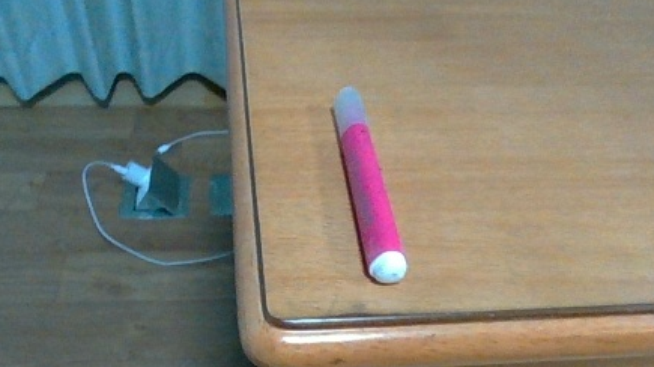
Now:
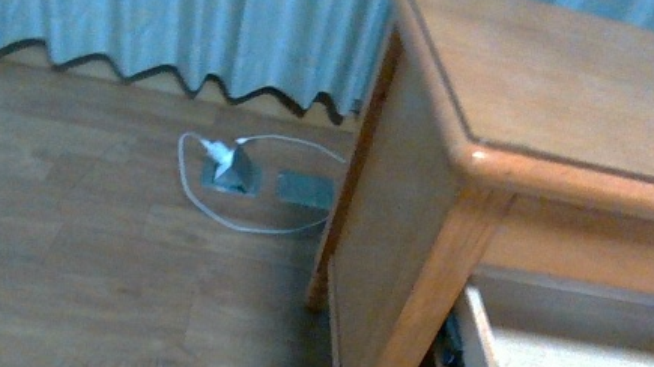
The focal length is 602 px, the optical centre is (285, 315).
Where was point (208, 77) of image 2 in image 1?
[118, 77]
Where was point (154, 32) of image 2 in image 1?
[42, 43]
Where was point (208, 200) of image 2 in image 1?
[131, 235]
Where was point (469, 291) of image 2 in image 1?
out of view
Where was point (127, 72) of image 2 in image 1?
[24, 95]
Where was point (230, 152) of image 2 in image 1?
[147, 171]
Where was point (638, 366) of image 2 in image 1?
out of view
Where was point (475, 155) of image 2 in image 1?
[279, 345]
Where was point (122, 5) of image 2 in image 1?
out of view
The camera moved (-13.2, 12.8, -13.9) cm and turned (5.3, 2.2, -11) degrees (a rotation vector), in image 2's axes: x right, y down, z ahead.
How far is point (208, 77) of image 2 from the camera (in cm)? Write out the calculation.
Match in image 1: (118, 77)
Lens distortion: small
With the camera's turn undone = (118, 77) rotated by (-5.3, -2.2, 11) degrees = (141, 108)
Shift in x = 141 - 208 = -67 px
Pixels from centre = 141 - 285 = -144 px
Depth = (focal length * move right - pixels from centre * move ahead) / shift = (602 * (-13.2) - (-144) * (-13.9)) / (-67) = (-7946.4 - 2001.6) / (-67) = -9948 / (-67) = 148.5 cm
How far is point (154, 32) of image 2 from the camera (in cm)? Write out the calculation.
Match in image 1: (42, 43)
Lens distortion: small
With the camera's turn undone = (42, 43) rotated by (-5.3, -2.2, 11) degrees = (75, 62)
Shift in x = 75 - 154 = -79 px
Pixels from centre = 75 - 285 = -210 px
Depth = (focal length * move right - pixels from centre * move ahead) / shift = (602 * (-13.2) - (-210) * (-13.9)) / (-79) = (-7946.4 - 2919) / (-79) = -10865.4 / (-79) = 137.5 cm
